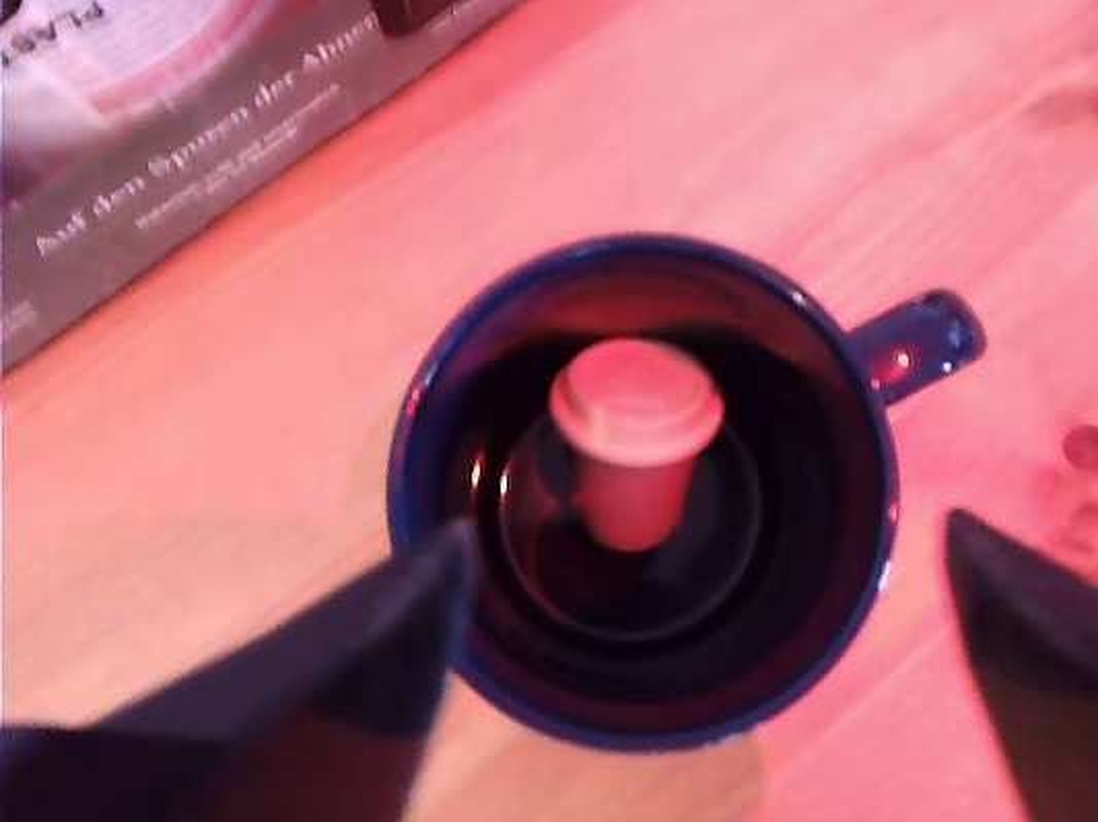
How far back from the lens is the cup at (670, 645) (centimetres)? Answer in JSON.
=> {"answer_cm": 21.7}
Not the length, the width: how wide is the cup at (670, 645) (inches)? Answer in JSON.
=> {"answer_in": 3.2}
